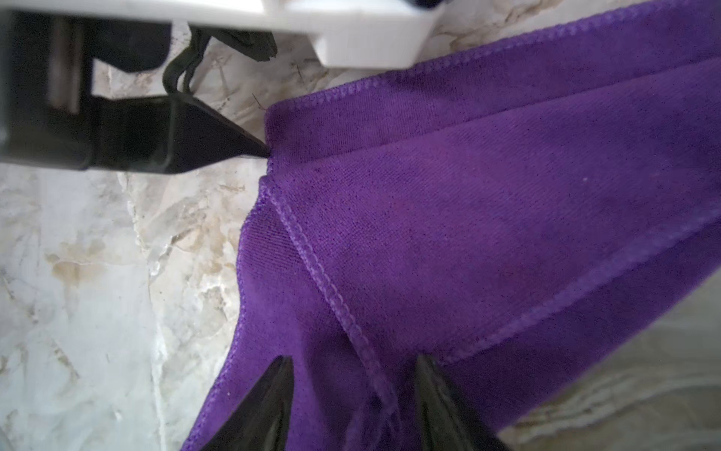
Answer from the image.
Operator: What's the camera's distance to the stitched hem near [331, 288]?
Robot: About 10.7 cm.
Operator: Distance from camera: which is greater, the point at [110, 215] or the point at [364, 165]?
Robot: The point at [110, 215].
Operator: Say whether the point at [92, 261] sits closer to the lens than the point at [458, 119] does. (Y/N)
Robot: N.
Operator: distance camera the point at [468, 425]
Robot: About 6.1 cm.
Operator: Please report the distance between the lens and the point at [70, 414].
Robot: About 15.2 cm.
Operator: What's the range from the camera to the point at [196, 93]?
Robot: About 17.6 cm.
